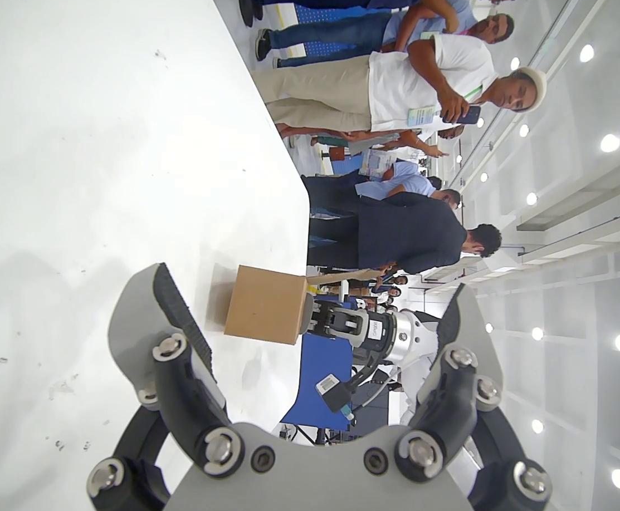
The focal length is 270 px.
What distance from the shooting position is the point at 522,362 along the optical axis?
5.18m

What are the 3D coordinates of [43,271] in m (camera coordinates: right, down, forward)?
(-0.154, 0.009, 0.148)

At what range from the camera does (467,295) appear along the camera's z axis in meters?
0.11

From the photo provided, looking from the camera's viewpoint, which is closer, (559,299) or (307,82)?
(307,82)

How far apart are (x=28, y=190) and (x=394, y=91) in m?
1.52

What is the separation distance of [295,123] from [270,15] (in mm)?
1262

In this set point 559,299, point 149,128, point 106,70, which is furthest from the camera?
point 559,299

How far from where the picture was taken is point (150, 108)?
0.23m

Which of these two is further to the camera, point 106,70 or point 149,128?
point 149,128

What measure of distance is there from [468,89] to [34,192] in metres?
1.55

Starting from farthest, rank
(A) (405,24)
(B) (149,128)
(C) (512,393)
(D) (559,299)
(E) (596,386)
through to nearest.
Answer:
1. (C) (512,393)
2. (D) (559,299)
3. (E) (596,386)
4. (A) (405,24)
5. (B) (149,128)

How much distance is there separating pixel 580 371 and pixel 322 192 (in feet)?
18.17

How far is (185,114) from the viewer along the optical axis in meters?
0.27

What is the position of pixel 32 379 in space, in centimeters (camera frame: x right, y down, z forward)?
(-15.7, 6.9, 13.7)

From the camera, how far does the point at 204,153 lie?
304mm

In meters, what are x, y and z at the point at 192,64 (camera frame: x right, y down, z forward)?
(-0.122, -0.198, 0.282)

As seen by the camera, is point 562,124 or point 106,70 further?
point 562,124

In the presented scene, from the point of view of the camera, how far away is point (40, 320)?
0.475 ft

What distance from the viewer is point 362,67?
1360 mm

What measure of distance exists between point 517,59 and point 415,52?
438.9 centimetres

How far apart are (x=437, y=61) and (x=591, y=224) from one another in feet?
16.50

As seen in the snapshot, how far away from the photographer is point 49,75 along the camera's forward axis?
0.15 m

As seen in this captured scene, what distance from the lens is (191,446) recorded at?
0.06 meters
